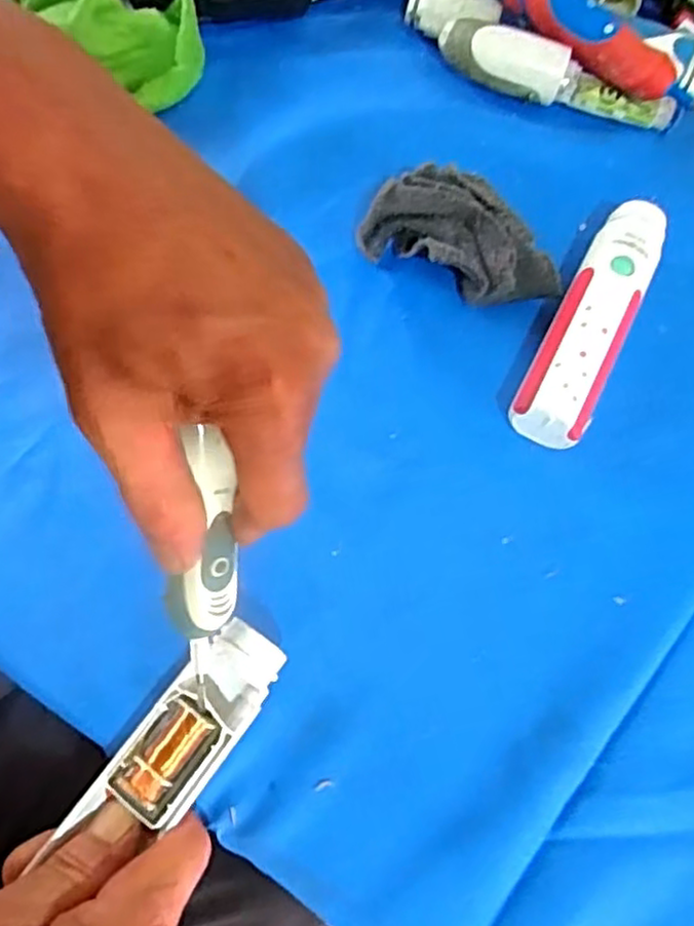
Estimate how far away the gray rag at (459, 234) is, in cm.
37.3
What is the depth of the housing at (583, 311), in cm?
36.4
